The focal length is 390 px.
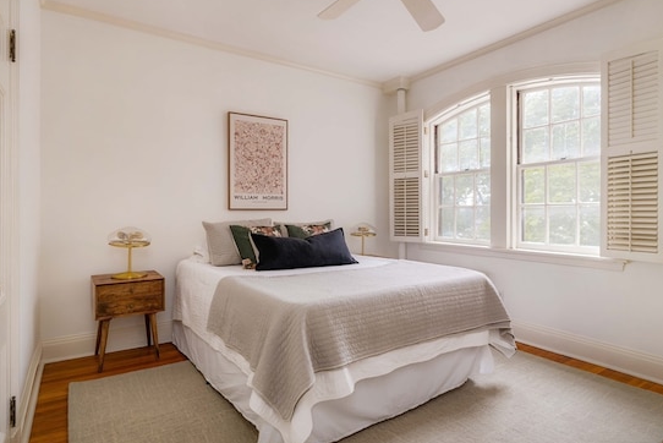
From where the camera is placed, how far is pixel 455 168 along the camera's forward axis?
423cm

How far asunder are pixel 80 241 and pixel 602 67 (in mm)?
4152

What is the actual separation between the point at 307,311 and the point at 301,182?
2.51m

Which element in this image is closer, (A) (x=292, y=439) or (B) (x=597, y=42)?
(A) (x=292, y=439)

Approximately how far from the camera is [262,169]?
3905mm

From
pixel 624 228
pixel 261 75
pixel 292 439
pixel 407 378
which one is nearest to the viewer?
pixel 292 439

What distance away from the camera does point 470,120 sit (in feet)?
13.3

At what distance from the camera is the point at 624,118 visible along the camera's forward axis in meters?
2.68

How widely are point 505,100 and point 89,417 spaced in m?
3.89

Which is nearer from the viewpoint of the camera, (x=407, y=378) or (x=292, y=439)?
(x=292, y=439)

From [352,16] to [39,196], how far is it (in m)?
2.74

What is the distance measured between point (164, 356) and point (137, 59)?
8.06 feet

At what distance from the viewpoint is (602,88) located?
2.82 m

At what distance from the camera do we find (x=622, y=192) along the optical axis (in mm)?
2690

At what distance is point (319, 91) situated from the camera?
14.2 feet

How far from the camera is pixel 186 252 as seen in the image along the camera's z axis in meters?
3.54

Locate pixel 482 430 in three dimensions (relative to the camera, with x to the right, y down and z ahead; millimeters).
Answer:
(790, 1089, 2023)

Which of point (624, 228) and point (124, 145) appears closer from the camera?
point (624, 228)

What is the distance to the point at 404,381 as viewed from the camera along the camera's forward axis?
219 centimetres

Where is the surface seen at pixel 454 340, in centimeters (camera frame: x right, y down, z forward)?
(75, 73, 236)

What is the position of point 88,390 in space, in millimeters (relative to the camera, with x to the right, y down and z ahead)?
(-1531, 1070, 2498)

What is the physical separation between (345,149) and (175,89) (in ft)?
6.20

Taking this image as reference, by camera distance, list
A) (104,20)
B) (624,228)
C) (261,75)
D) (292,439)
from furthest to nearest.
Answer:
(261,75), (104,20), (624,228), (292,439)
